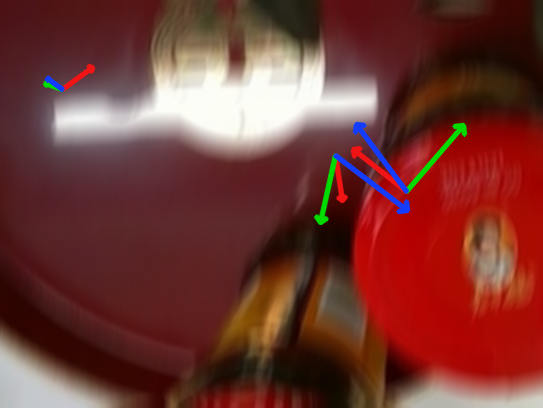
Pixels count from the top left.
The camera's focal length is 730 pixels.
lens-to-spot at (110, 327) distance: 34.8 cm
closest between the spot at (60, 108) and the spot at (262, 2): the spot at (262, 2)
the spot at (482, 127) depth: 15.2 cm
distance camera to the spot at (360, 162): 29.8 cm
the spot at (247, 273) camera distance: 29.6 cm
